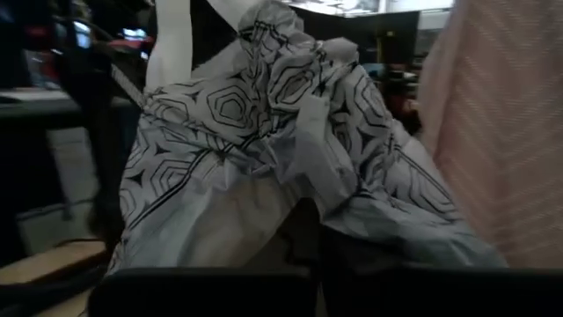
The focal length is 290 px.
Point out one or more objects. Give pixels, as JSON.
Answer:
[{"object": "bunched bag", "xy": [263, 151]}]

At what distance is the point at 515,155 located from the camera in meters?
0.892

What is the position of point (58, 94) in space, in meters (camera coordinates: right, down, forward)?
(-0.731, -0.211, 0.915)

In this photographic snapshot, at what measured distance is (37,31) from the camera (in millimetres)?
751

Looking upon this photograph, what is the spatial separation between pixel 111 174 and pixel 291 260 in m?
0.533

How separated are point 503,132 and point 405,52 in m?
1.752

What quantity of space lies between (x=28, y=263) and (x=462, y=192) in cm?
123.6

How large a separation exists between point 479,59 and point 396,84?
5.368 ft

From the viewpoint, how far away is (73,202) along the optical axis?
2.300m

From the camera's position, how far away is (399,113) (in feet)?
8.846

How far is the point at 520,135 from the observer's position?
874 mm

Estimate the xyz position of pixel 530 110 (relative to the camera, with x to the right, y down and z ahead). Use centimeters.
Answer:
(73.7, -14.7, 84.5)

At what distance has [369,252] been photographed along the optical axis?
0.213 feet

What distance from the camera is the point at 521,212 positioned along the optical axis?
0.917m

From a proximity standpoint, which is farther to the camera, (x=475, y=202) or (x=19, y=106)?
(x=475, y=202)

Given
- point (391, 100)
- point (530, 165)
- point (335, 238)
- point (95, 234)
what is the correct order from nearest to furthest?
point (335, 238)
point (95, 234)
point (530, 165)
point (391, 100)

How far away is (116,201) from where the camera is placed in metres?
0.512

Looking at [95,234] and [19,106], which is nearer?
[95,234]
